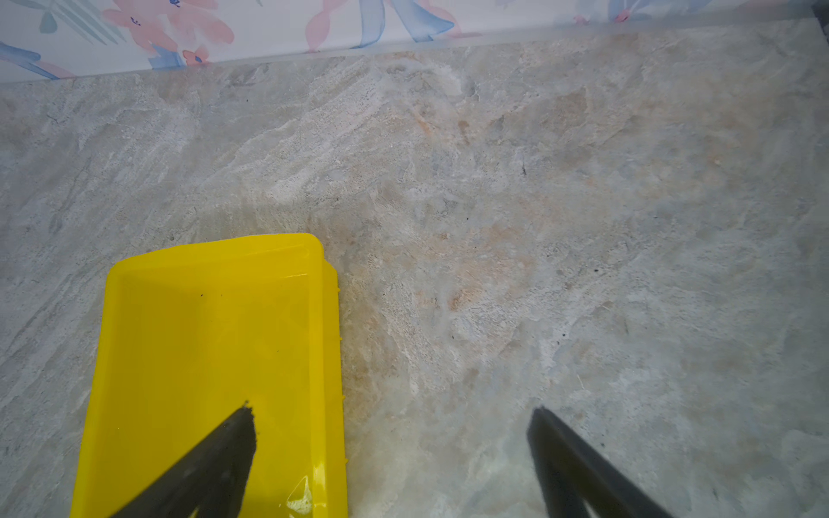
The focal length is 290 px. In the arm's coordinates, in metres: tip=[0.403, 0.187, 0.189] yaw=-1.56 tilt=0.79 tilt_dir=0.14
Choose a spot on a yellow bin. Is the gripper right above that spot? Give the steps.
Yellow bin: pixel (220, 328)
Where the gripper would land: (415, 381)
Offset right in the image ≈ -0.190 m
Offset up in the image ≈ 0.045 m
Image right, in the arm's axes = (cos(yaw), sin(yaw)) = (cos(-1.56), sin(-1.56)) = (0.011, -1.000)
Image up, in the arm's axes = (-sin(yaw), cos(yaw)) = (1.000, 0.011)
Move = offset right × image right + offset up × image up = -0.190 × (0.011, -1.000) + 0.045 × (1.000, 0.011) = (0.043, 0.190) m
New position = tip + move = (0.403, 0.187) + (0.043, 0.190) = (0.446, 0.377) m
Distance to move = √(0.043² + 0.190²) = 0.195 m
Lined up (within 0.02 m)? 0.195 ≥ 0.02, so no
